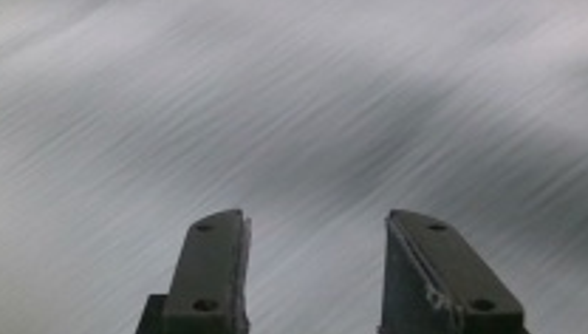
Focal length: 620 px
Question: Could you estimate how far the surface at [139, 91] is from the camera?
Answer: Somewhere near 9.3 inches.

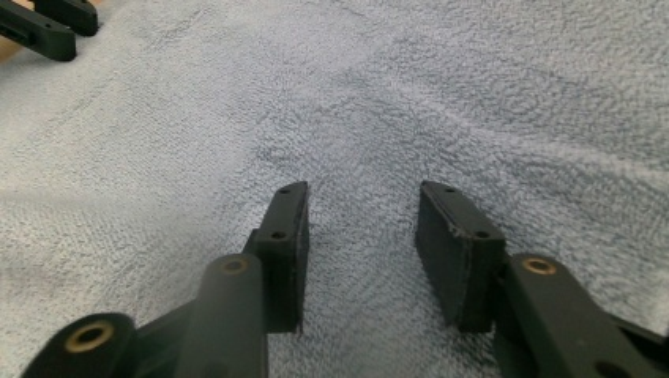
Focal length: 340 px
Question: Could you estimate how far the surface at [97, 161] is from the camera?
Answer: Somewhere near 6.7 inches.

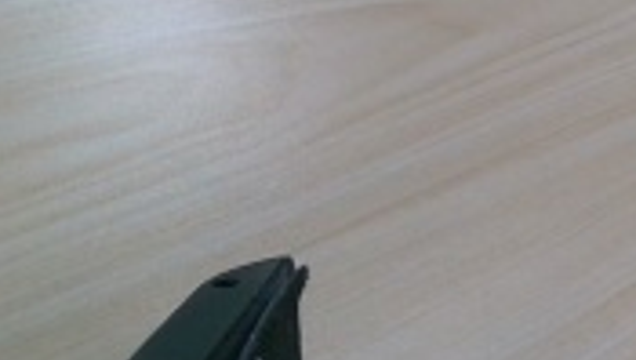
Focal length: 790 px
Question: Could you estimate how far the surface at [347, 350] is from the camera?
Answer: Somewhere near 6.3 inches.

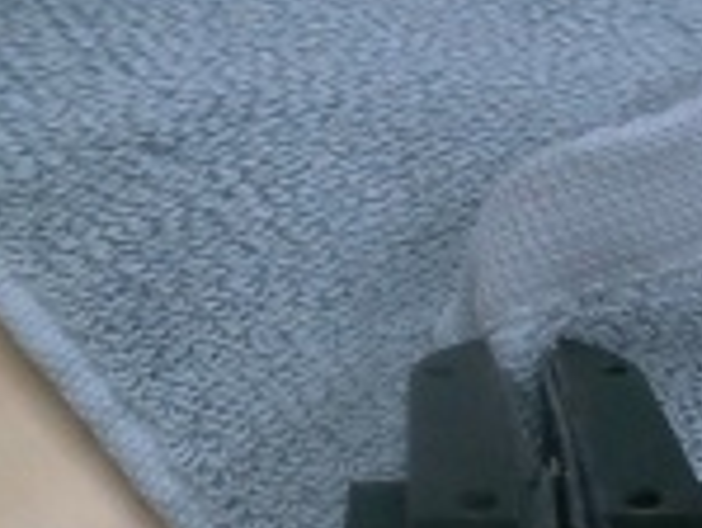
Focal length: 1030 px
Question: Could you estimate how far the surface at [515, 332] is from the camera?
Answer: Somewhere near 4.3 inches.

